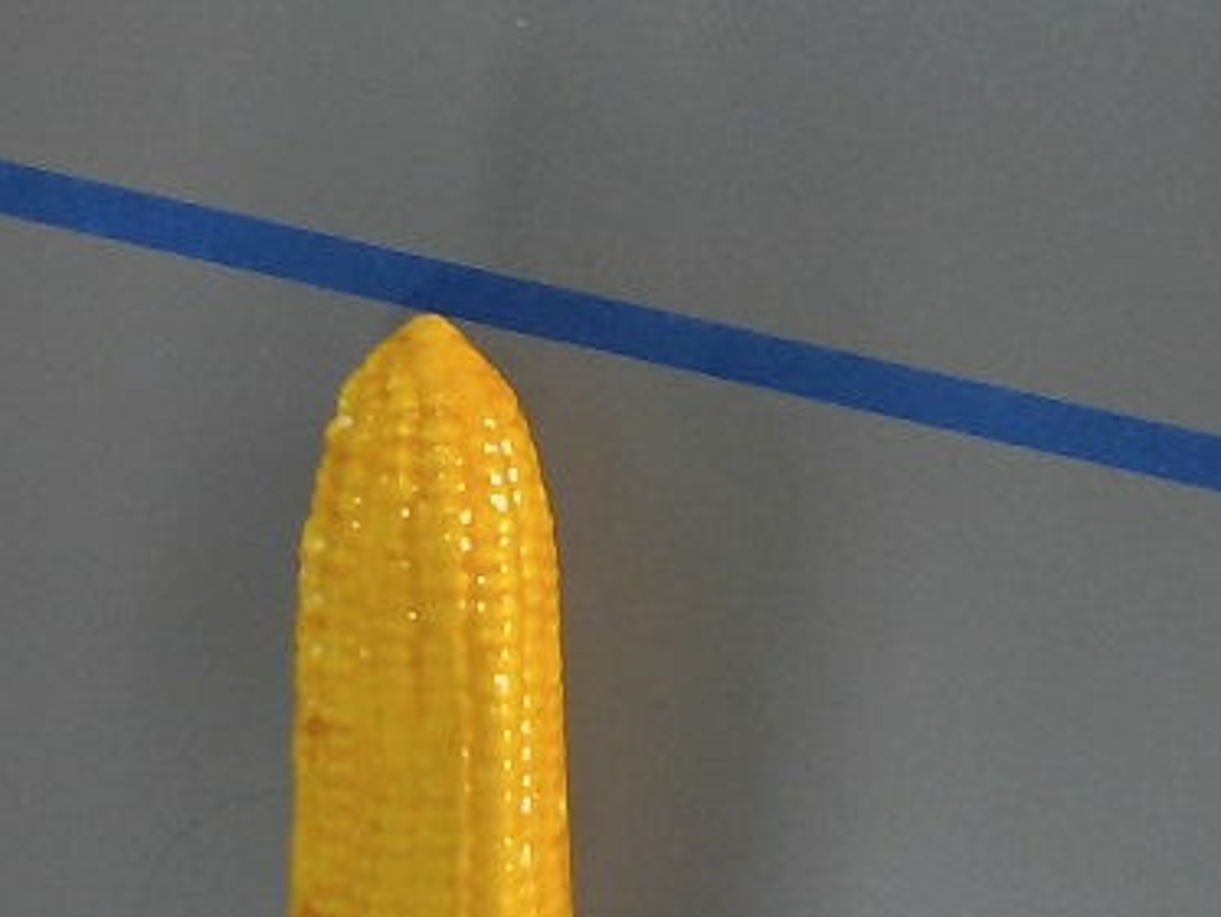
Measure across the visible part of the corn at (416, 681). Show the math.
True size ≈ 4.3 cm
Edges: (299, 681), (561, 681)
Apparent size = 561 - 299 = 262 px
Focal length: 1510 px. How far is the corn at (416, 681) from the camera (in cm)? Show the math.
Distance = focal length * true size / apparent size = 1510 * 4.3 / 262 = 24.8 cm
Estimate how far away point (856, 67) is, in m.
0.282
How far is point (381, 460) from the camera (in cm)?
24.8
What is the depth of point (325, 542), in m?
0.250
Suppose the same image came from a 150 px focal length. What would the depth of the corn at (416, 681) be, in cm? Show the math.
Distance = focal length * true size / apparent size = 150 * 4.3 / 262 = 2.5 cm
